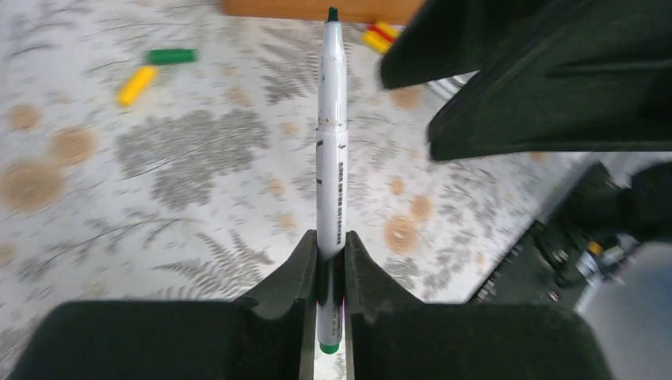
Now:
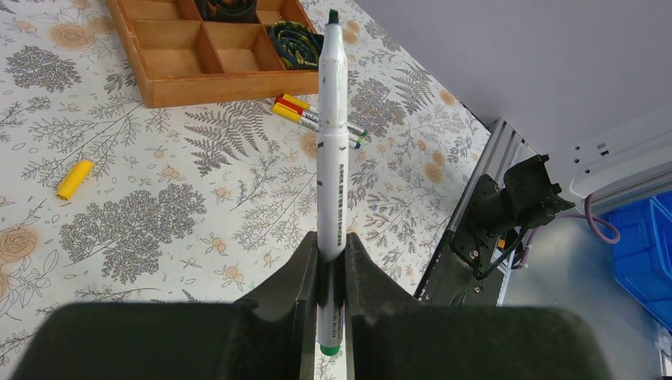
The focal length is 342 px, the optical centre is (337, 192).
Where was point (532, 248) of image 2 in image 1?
[635, 263]
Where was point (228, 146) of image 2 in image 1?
[304, 75]
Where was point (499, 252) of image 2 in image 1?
[591, 259]
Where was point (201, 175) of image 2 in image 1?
[269, 104]
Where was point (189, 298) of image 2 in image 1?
[236, 240]
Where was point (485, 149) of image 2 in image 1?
hidden
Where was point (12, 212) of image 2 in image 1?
[72, 112]
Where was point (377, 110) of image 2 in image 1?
hidden
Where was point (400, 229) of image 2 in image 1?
[480, 208]
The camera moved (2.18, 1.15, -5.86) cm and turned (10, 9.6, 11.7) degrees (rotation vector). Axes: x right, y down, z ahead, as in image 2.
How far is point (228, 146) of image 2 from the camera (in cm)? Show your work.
Same point in image 1: (304, 75)
Lens distortion: small
Corrected for the turn = (304, 75) rotated by (-10, -9.6, -11.7) degrees = (230, 150)
Disparity in y = 150 - 146 = 4 px, too small to triangulate
Depth by eye ≈ 42.5 cm
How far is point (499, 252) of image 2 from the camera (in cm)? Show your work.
Same point in image 1: (591, 259)
Lens distortion: small
Corrected for the turn = (591, 259) rotated by (-10, -9.6, -11.7) degrees = (532, 268)
Disparity in x = 532 - 499 = 33 px
Pixels from centre = 532 - 337 = 195 px
Depth = (focal length * move right - pixels from centre * move ahead) / disparity = (342 * 2.18 - 195 * (-5.86)) / 33 = (745.56 - (-1142.7)) / 33 = 1888.26 / 33 = 57.2 cm
